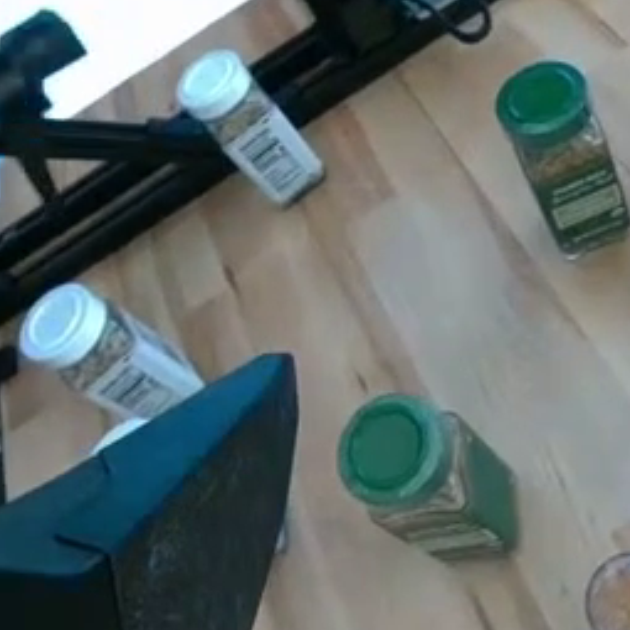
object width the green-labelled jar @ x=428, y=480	0.054 m
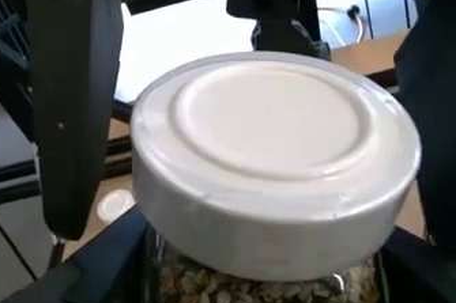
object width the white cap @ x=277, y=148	0.041 m
